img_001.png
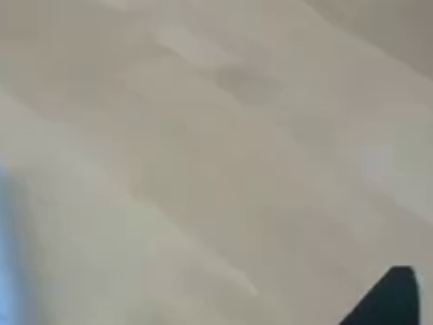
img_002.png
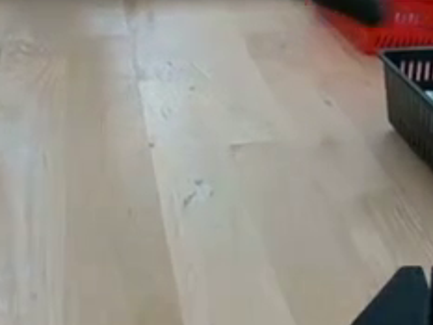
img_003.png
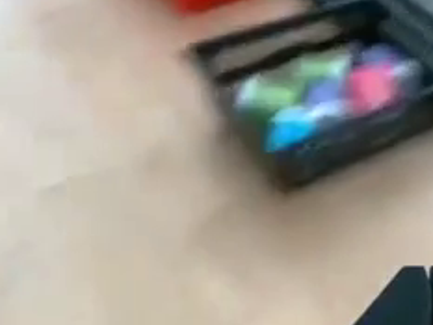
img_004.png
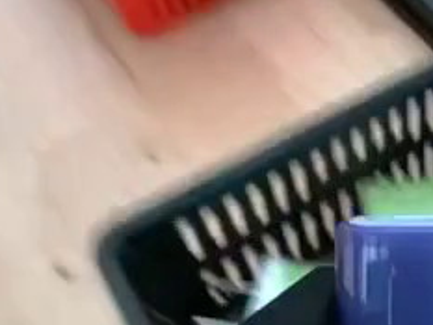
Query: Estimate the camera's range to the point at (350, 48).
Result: 24.4cm.
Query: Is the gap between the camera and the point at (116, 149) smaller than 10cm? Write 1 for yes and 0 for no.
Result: 0
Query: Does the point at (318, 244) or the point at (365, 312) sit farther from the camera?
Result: The point at (318, 244).
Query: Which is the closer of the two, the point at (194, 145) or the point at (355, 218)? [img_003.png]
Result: The point at (355, 218).
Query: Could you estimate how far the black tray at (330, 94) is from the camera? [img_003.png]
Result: 38.2cm.
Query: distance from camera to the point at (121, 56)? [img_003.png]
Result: 47.5cm.
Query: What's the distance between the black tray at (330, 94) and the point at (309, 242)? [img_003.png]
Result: 10.2cm.
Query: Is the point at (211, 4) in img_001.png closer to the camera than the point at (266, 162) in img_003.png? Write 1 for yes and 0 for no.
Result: 1
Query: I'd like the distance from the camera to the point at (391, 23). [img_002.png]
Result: 50.9cm.
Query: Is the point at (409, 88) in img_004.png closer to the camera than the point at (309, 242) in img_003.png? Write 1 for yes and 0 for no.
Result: 1
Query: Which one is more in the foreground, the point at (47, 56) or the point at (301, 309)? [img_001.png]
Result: The point at (301, 309).
